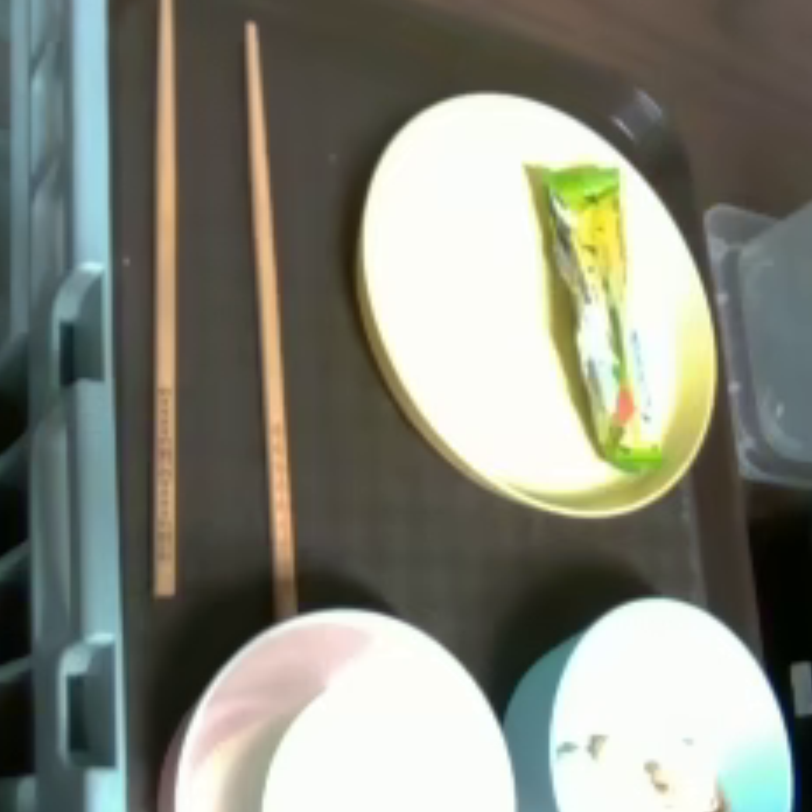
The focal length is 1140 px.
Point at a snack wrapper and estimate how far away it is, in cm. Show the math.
Position in the image: (575, 187)
Edge pixels: (575, 166), (631, 469)
Size in the image = sqrt((631 - 575)^2 + (469 - 166)^2) = 308 px
Real size ≈ 13.5 cm
Distance from the camera = focal length * real size / size in the image = 1140 * 13.5 / 308 = 50.0 cm
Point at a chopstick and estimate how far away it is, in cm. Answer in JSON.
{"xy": [257, 117], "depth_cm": 44.0}
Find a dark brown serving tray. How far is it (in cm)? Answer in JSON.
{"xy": [498, 575], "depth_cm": 45.3}
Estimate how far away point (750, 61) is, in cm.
60.8
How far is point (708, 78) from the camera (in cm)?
58.7
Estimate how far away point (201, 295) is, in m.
0.41
